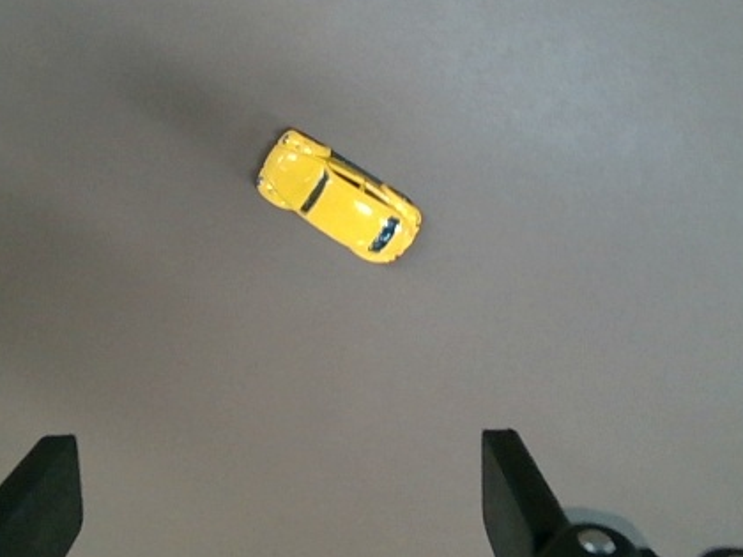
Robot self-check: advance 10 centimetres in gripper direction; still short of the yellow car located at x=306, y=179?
Yep.
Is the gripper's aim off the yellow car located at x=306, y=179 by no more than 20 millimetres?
Nope.
